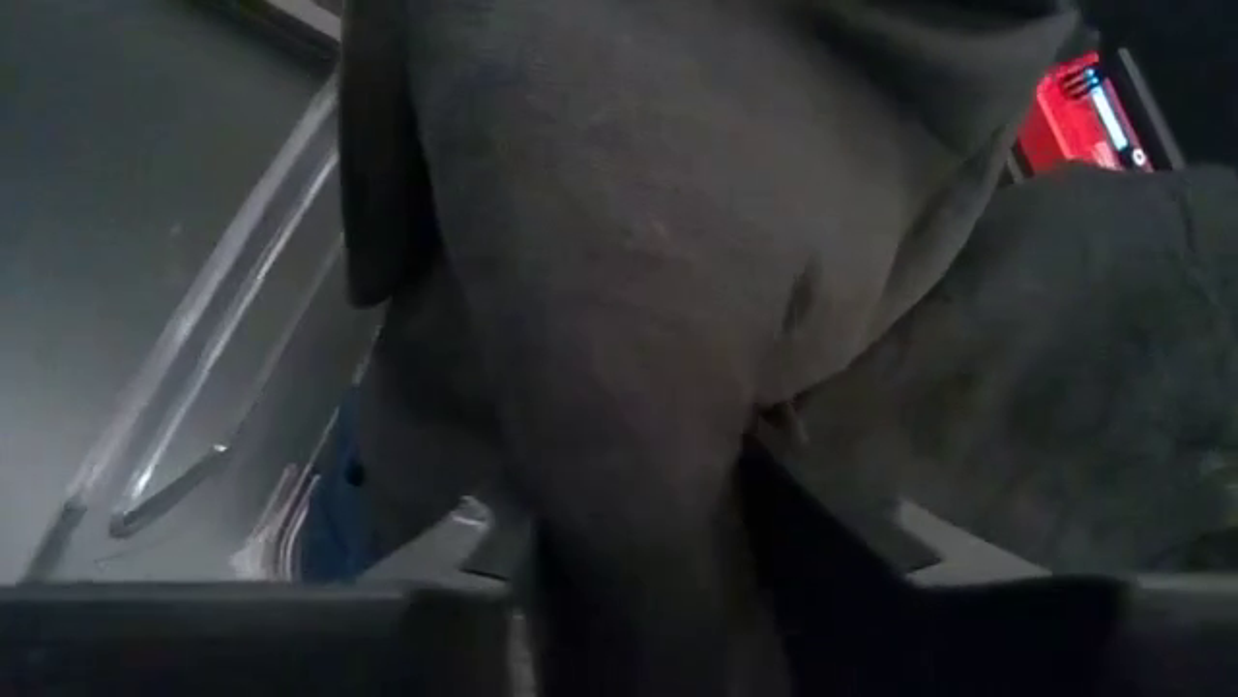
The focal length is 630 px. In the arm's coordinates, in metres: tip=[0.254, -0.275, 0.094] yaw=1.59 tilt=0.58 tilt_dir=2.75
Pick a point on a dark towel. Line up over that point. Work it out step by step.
Dark towel: pixel (619, 291)
Where the gripper would land: (675, 448)
Gap right in the image ≈ -0.018 m
Gap up in the image ≈ 0.020 m
Image right, in the arm's axes = (cos(yaw), sin(yaw)) = (cos(1.59), sin(1.59)) = (-0.019, 1.000)
Image up, in the arm's axes = (-sin(yaw), cos(yaw)) = (-1.000, -0.019)
Move = gap right · image right + gap up · image up = -0.018 · (-0.019, 1.000) + 0.020 · (-1.000, -0.019) = (-0.020, -0.018) m
Target = tip + move = (0.254, -0.275) + (-0.020, -0.018) = (0.234, -0.293) m
Length of the move = √((-0.020)² + (-0.018)²) = 0.027 m
Already lined up (within 0.02 m)? 0.027 ≥ 0.02, so no
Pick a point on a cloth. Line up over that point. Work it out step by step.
Cloth: pixel (639, 506)
Where the gripper would land: (675, 448)
Gap right in the image ≈ -0.014 m
Gap up in the image ≈ -0.008 m
Image right, in the arm's axes = (cos(yaw), sin(yaw)) = (cos(1.59), sin(1.59)) = (-0.019, 1.000)
Image up, in the arm's axes = (-sin(yaw), cos(yaw)) = (-1.000, -0.019)
Move = gap right · image right + gap up · image up = -0.014 · (-0.019, 1.000) + (-0.008) · (-1.000, -0.019) = (0.008, -0.014) m
Target = tip + move = (0.254, -0.275) + (0.008, -0.014) = (0.262, -0.289) m
Length of the move = √(0.008² + (-0.014)²) = 0.016 m
Already lined up (within 0.02 m)? 0.016 < 0.02, so yes
